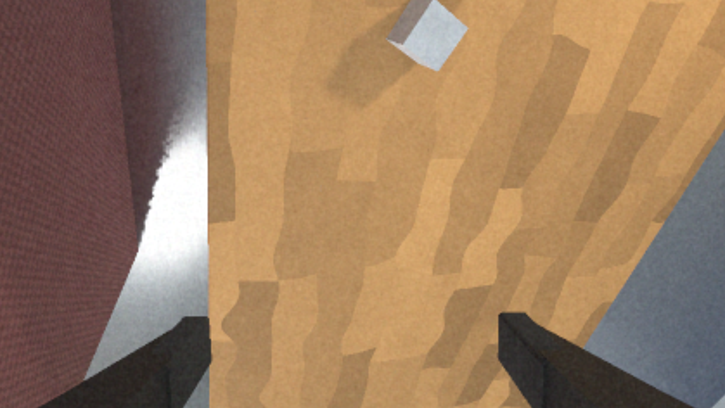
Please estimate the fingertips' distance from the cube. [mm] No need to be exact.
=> 247mm
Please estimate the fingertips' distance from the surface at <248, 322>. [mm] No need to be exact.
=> 360mm
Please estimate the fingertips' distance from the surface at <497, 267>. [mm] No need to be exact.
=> 445mm
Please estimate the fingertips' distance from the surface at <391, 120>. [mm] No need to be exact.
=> 264mm
